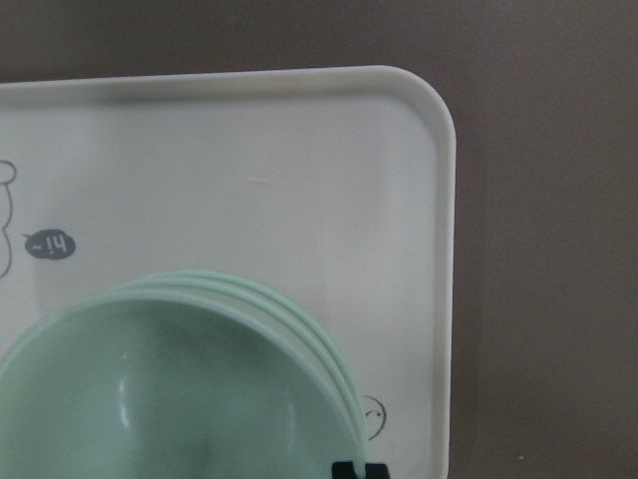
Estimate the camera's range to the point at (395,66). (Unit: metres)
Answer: Somewhere near 0.210 m.
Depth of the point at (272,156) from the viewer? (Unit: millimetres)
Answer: It's roughly 221 mm from the lens.
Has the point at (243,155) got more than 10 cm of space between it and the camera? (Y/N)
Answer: Y
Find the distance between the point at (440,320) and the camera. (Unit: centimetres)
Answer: The camera is 22.4 cm from the point at (440,320).
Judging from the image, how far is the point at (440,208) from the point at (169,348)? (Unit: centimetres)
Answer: Roughly 14.1 cm.
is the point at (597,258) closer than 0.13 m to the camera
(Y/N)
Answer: N
